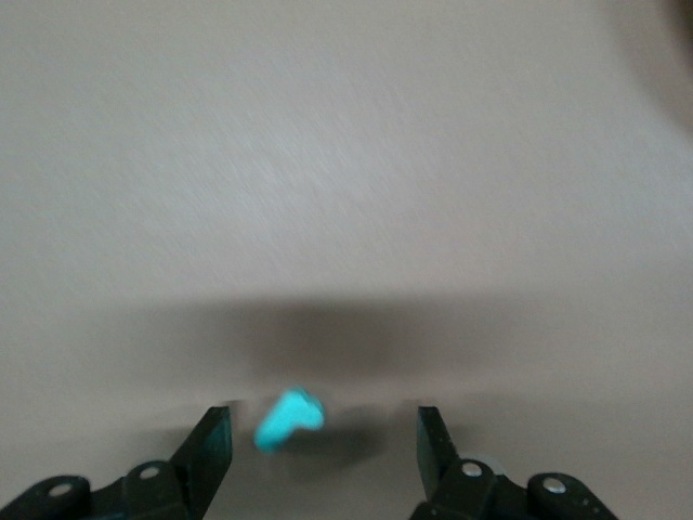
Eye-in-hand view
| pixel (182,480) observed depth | 11.6 centimeters |
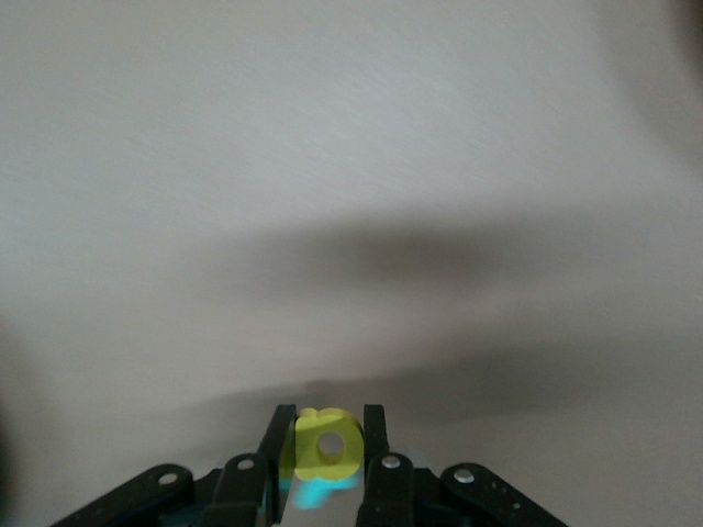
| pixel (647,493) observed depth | 18.3 centimeters |
